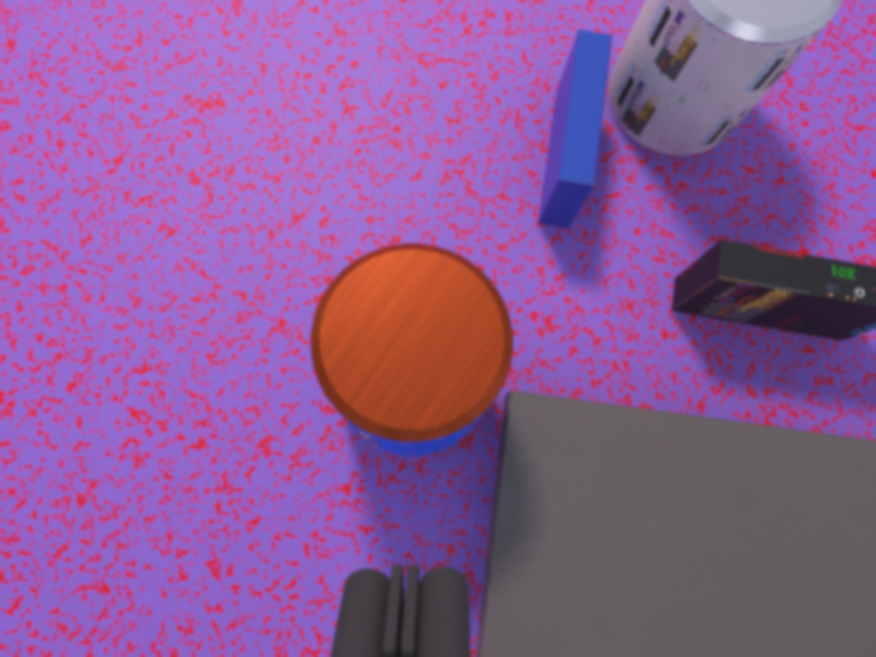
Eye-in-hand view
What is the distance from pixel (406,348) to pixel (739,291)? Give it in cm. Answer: 16.9 cm
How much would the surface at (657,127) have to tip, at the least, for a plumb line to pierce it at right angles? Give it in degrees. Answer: 90 degrees
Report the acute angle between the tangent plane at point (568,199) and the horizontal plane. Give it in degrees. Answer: 90 degrees
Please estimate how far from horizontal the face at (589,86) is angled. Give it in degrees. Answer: 0 degrees
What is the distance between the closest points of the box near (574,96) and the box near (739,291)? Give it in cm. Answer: 6.2 cm
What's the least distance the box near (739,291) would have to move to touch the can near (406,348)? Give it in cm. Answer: 10.4 cm
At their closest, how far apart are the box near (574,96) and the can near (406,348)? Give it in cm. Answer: 7.2 cm
